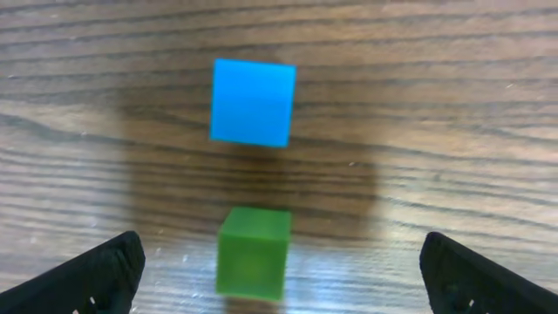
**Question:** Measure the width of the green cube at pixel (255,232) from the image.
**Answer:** Somewhere near 2.5 cm.

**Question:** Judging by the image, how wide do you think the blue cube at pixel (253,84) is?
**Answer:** 2.6 cm, roughly.

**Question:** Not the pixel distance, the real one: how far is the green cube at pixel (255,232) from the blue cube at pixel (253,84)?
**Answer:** Best guess: 5.3 cm.

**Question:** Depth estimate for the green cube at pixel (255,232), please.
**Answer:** Roughly 10.6 cm.

